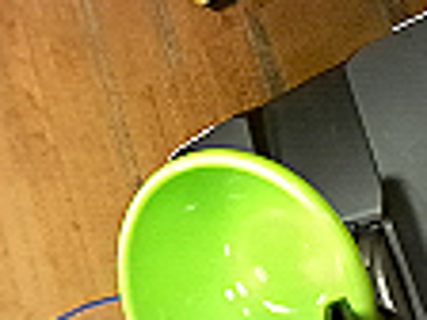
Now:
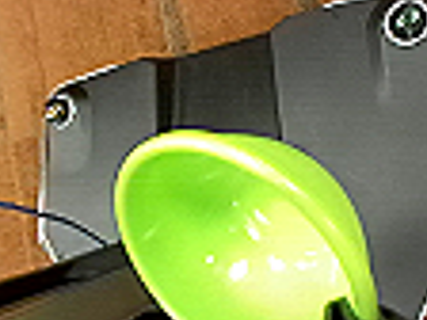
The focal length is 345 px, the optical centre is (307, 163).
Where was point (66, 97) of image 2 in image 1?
hidden
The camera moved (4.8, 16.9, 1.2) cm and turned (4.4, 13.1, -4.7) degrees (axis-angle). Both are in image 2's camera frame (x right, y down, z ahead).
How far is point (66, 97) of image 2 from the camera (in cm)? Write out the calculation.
In image 1: hidden, so can't triangulate
Depth by eye ≈ 55.2 cm
